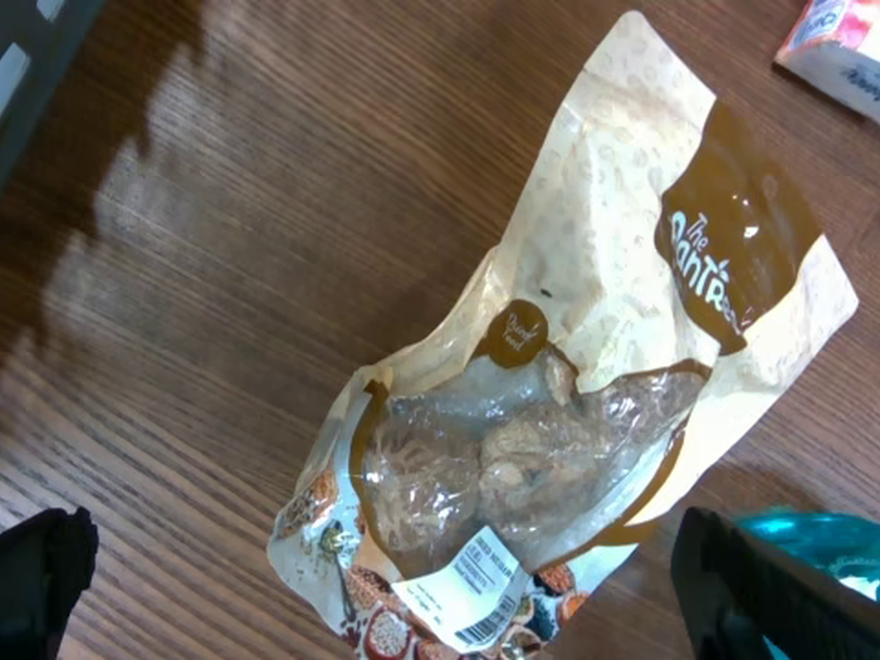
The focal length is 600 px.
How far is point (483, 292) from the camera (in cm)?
20.6
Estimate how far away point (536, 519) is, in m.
0.196
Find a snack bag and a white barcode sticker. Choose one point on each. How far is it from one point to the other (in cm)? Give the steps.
Snack bag: pixel (514, 442), depth ≈ 18.7 cm
White barcode sticker: pixel (464, 598), depth ≈ 19.5 cm
Difference across the image ≈ 5.5 cm
Depth difference = 19.5 − 18.7 = 0.8 cm
Total distance = √(difference across the image² + depth difference²) = √(5.5² + 0.8²) = 5.6 cm
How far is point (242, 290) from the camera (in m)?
0.207
